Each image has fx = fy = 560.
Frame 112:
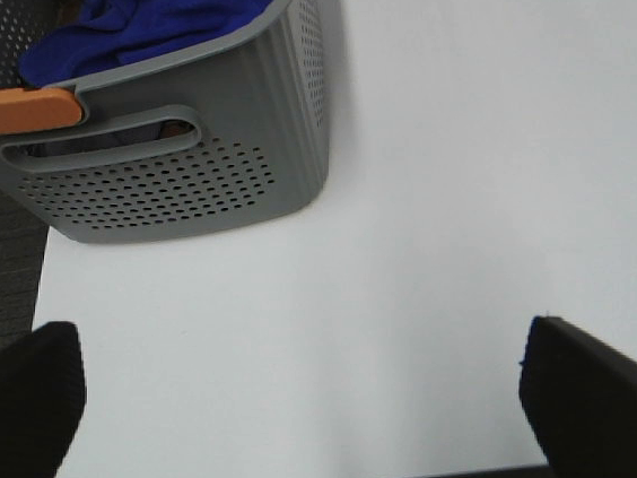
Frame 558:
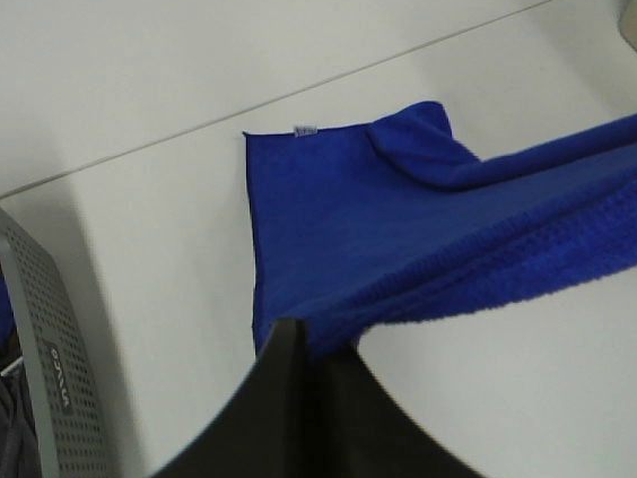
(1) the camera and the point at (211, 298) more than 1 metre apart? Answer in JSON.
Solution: {"answer": false}
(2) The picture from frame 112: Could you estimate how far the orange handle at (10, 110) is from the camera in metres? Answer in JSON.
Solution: {"answer_m": 0.281}
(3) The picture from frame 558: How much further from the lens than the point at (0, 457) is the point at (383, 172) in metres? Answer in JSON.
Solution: {"answer_m": 0.164}
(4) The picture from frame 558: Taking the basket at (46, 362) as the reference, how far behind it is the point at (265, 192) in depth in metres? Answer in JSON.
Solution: {"answer_m": 0.205}
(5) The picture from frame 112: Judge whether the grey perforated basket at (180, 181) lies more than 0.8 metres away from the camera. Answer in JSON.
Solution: {"answer": false}
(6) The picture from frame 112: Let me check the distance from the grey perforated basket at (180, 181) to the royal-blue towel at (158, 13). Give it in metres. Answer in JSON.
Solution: {"answer_m": 0.189}
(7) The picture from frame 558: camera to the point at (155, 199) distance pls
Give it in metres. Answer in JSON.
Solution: {"answer_m": 0.591}
